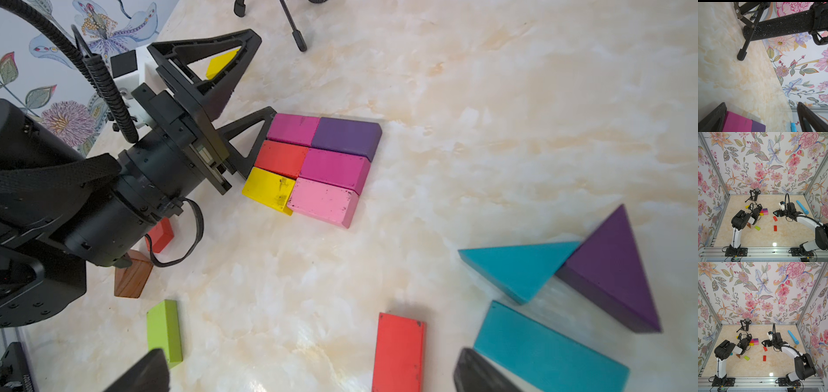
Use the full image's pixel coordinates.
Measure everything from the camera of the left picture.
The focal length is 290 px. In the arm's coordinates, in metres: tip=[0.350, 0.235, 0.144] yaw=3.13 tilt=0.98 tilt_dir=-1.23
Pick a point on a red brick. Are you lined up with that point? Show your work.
Red brick: at (397, 374)
Going straight down, the gripper lands at: (395, 360)
Gap right in the picture ≈ 0.000 m
Gap up in the picture ≈ -0.007 m
Picture right, in the arm's axes = (cos(yaw), sin(yaw)) = (cos(3.13), sin(3.13)) = (-1.000, 0.012)
Picture up, in the arm's axes = (-sin(yaw), cos(yaw)) = (-0.012, -1.000)
Move = gap right * picture right + gap up * picture up = 0.000 * (-1.000, 0.012) + (-0.007) * (-0.012, -1.000) = (0.000, 0.007) m
New position = tip + move = (0.350, 0.235) + (0.000, 0.007) = (0.350, 0.242) m
Distance to move = sqrt(0.000^2 + 0.007^2) = 0.007 m
Lined up (within 0.02 m)? 0.007 < 0.02, so yes
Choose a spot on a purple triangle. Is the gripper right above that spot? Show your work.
Purple triangle: at (612, 268)
Going straight down, the gripper lands at: (395, 360)
Gap right in the picture ≈ 0.115 m
Gap up in the picture ≈ 0.040 m
Picture right, in the arm's axes = (cos(yaw), sin(yaw)) = (cos(3.13), sin(3.13)) = (-1.000, 0.012)
Picture up, in the arm's axes = (-sin(yaw), cos(yaw)) = (-0.012, -1.000)
Move = gap right * picture right + gap up * picture up = 0.115 * (-1.000, 0.012) + 0.040 * (-0.012, -1.000) = (-0.115, -0.039) m
New position = tip + move = (0.350, 0.235) + (-0.115, -0.039) = (0.235, 0.196) m
Distance to move = sqrt((-0.115)^2 + (-0.039)^2) = 0.121 m
Lined up (within 0.02 m)? 0.121 >= 0.02, so no
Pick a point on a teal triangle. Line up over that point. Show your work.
Teal triangle: at (518, 266)
Going straight down, the gripper lands at: (395, 360)
Gap right in the picture ≈ 0.076 m
Gap up in the picture ≈ 0.045 m
Picture right, in the arm's axes = (cos(yaw), sin(yaw)) = (cos(3.13), sin(3.13)) = (-1.000, 0.012)
Picture up, in the arm's axes = (-sin(yaw), cos(yaw)) = (-0.012, -1.000)
Move = gap right * picture right + gap up * picture up = 0.076 * (-1.000, 0.012) + 0.045 * (-0.012, -1.000) = (-0.077, -0.044) m
New position = tip + move = (0.350, 0.235) + (-0.077, -0.044) = (0.273, 0.191) m
Distance to move = sqrt((-0.077)^2 + (-0.044)^2) = 0.089 m
Lined up before moving (within 0.02 m)? 0.089 >= 0.02, so no
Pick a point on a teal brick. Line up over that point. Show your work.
Teal brick: at (551, 362)
Going straight down, the gripper lands at: (395, 360)
Gap right in the picture ≈ 0.082 m
Gap up in the picture ≈ 0.000 m
Picture right, in the arm's axes = (cos(yaw), sin(yaw)) = (cos(3.13), sin(3.13)) = (-1.000, 0.012)
Picture up, in the arm's axes = (-sin(yaw), cos(yaw)) = (-0.012, -1.000)
Move = gap right * picture right + gap up * picture up = 0.082 * (-1.000, 0.012) + 0.000 * (-0.012, -1.000) = (-0.082, 0.001) m
New position = tip + move = (0.350, 0.235) + (-0.082, 0.001) = (0.268, 0.236) m
Distance to move = sqrt((-0.082)^2 + 0.001^2) = 0.082 m
Lined up before moving (within 0.02 m)? 0.082 >= 0.02, so no
